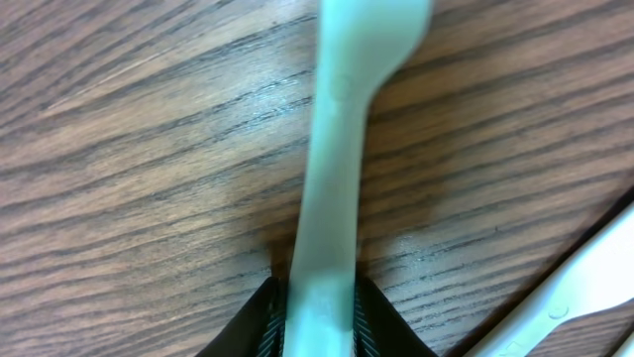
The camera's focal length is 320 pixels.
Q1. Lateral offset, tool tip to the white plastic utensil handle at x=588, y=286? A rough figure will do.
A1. 8 cm right

